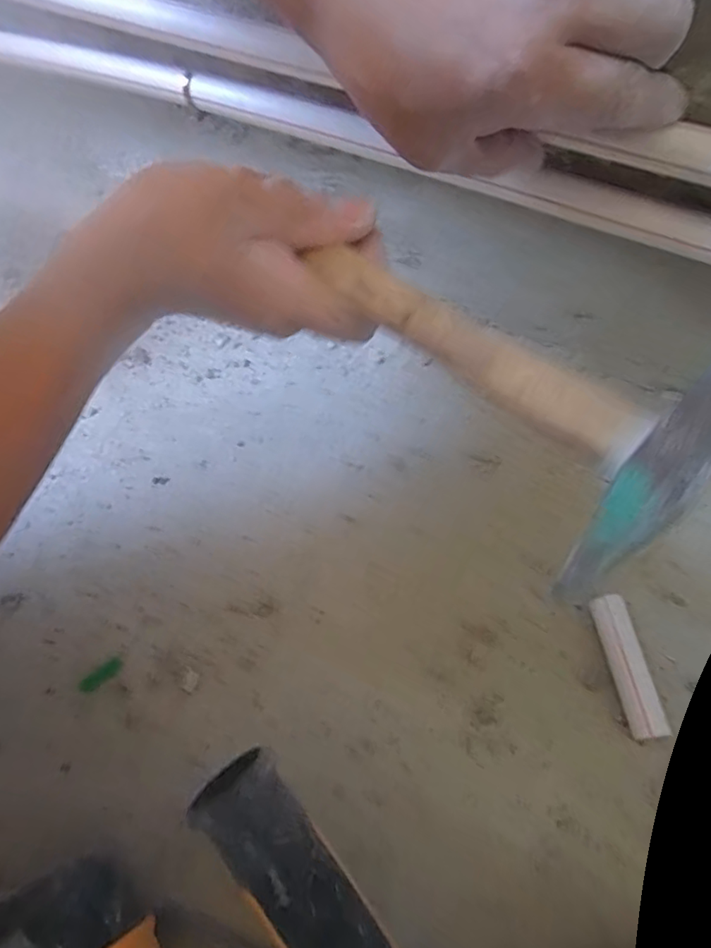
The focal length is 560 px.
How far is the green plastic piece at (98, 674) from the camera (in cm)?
35.0
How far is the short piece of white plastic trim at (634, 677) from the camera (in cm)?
33.5
